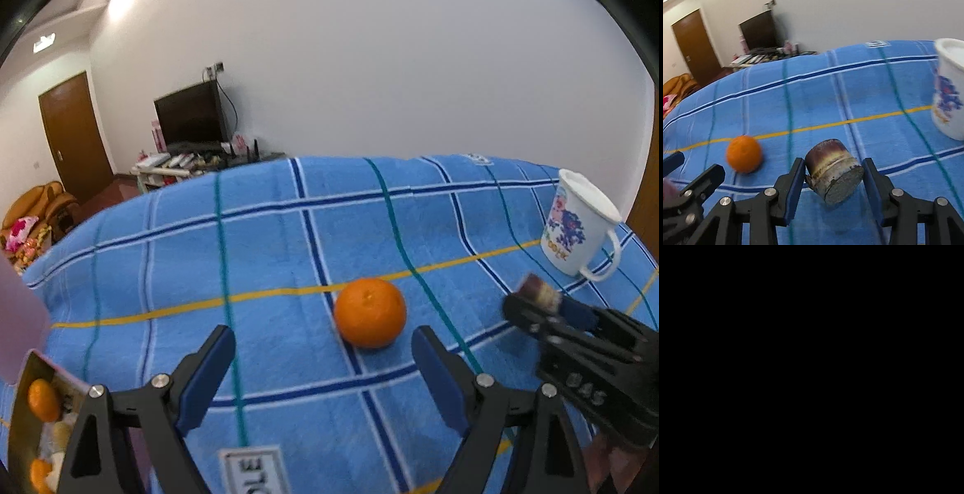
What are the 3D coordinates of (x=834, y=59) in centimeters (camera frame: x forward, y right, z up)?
(21.4, 2.9, 9.2)

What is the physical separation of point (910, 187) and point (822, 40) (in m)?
1.413

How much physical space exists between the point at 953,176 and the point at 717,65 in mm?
4675

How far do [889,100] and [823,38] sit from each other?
128.2cm

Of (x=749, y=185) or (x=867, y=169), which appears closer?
(x=867, y=169)

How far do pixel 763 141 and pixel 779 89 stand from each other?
80 millimetres

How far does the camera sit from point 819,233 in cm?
10.8

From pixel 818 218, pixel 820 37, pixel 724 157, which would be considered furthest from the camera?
pixel 820 37

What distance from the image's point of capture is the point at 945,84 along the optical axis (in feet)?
0.356

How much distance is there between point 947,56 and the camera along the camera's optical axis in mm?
89

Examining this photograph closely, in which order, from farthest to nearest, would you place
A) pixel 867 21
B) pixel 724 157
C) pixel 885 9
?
pixel 867 21 > pixel 885 9 > pixel 724 157

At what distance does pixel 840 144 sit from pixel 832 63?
14.0 cm

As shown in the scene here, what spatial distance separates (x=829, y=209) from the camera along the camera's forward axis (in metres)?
0.121

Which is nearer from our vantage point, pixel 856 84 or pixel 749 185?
pixel 749 185

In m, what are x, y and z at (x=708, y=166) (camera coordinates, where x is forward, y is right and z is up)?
(0.197, -0.166, -0.067)

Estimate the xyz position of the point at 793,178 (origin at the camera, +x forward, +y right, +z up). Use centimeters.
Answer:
(9.6, -1.3, -3.6)

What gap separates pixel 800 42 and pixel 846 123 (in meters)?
1.522

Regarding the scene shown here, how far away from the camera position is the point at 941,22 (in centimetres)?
55.4

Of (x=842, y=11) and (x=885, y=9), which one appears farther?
(x=842, y=11)

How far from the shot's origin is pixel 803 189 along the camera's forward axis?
5.59 inches

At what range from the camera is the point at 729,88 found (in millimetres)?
255

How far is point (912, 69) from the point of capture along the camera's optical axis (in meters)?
0.185

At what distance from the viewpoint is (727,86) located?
258 millimetres
